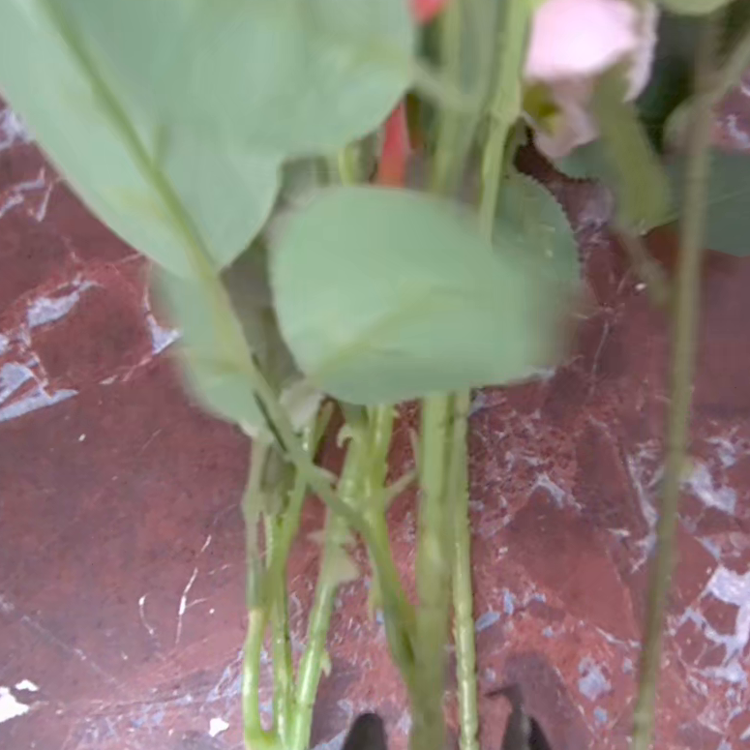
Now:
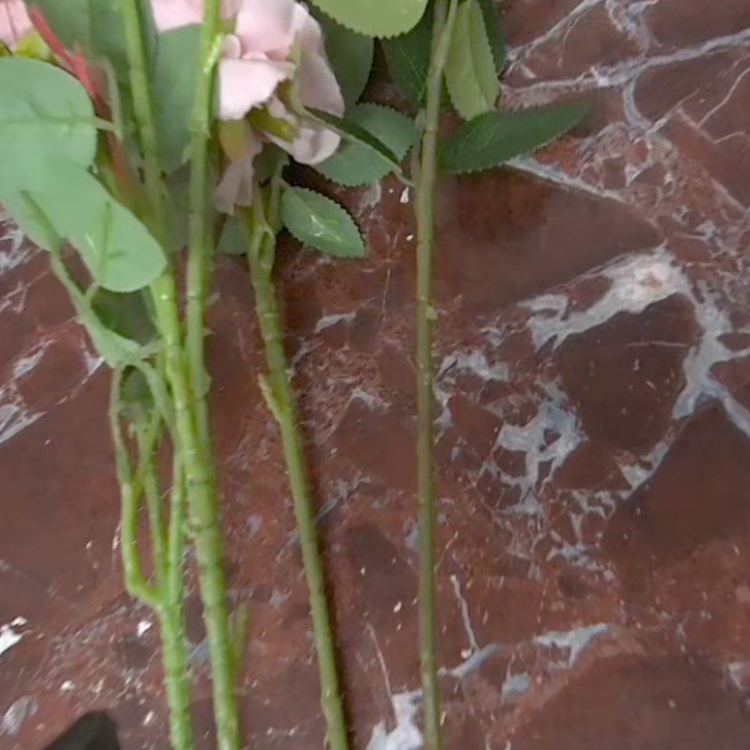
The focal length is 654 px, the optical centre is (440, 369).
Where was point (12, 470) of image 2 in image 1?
[20, 467]
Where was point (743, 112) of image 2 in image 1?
out of view
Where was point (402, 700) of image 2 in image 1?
out of view
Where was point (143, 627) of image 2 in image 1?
[218, 726]
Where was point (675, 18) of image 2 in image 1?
out of view
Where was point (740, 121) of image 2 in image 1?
out of view
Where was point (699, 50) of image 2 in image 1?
out of view
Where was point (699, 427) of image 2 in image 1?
out of view
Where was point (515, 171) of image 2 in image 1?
out of view
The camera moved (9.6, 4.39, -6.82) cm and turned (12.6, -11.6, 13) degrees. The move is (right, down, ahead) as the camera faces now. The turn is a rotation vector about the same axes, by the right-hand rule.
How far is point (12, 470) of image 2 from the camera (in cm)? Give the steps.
In image 1: (20, 467)
Lens distortion: small
With the camera's turn undone = (20, 467) rotated by (-12.6, 11.6, -13) degrees = (211, 680)
Disparity in y = 680 − 470 = 210 px
Pixels from centre = 680 − 369 = 311 px
Depth = (focal length × move down − pixels from centre × move ahead) ÷ disparity = (654 × 4.39 − 311 × (-6.82)) ÷ 210 = (2871.06 − (-2121.02)) ÷ 210 = 4992.08 ÷ 210 = 23.8 cm
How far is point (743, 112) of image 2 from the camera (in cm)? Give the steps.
In image 1: out of view, so can't triangulate
Estimated depth ≈ 21.8 cm
